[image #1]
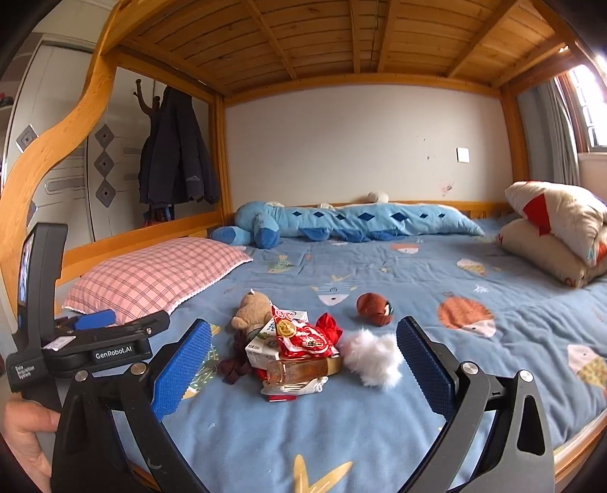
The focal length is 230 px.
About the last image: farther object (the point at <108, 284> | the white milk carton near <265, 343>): the point at <108, 284>
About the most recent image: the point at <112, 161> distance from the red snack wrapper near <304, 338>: 173.6 centimetres
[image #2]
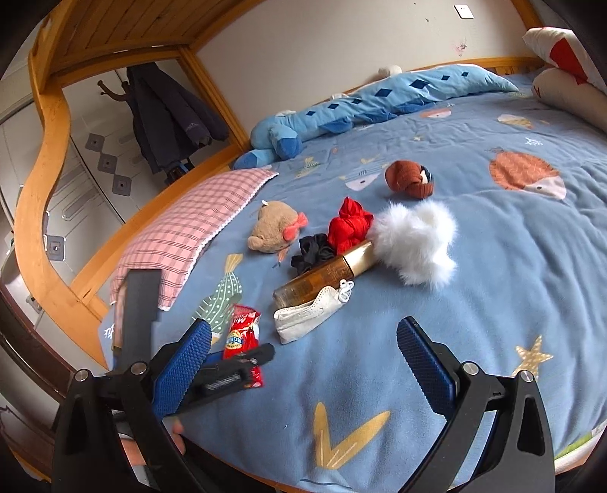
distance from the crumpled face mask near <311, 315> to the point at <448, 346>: 12.8 centimetres
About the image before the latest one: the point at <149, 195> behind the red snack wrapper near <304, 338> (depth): 71.7 centimetres
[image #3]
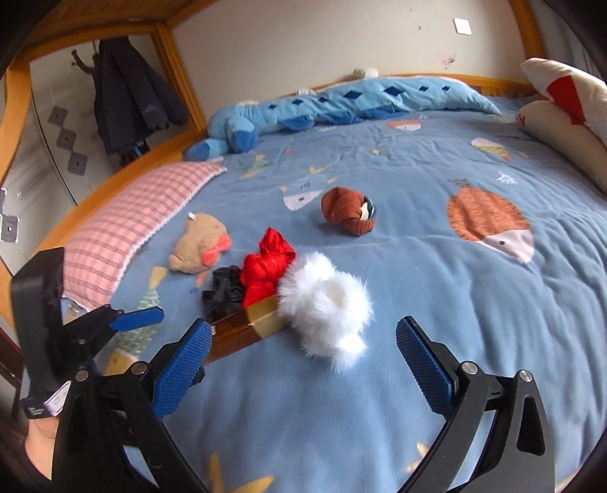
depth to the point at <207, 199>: 61.0 centimetres
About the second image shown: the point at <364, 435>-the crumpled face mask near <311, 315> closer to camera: the point at <364, 435>
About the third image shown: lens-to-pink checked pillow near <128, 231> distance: 43.8 centimetres
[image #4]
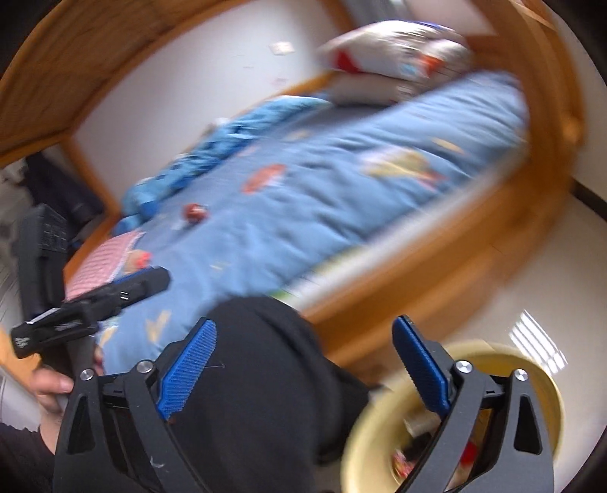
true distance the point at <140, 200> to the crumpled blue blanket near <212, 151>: 51.2 centimetres
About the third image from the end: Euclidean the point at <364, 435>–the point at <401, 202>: 31.5 centimetres
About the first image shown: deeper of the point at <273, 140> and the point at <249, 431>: the point at <273, 140>
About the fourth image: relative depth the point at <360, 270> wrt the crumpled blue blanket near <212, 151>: -85.9 centimetres
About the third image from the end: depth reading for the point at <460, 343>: 14.0 centimetres
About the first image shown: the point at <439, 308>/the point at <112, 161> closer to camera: the point at <439, 308>
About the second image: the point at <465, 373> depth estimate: 6.0 centimetres
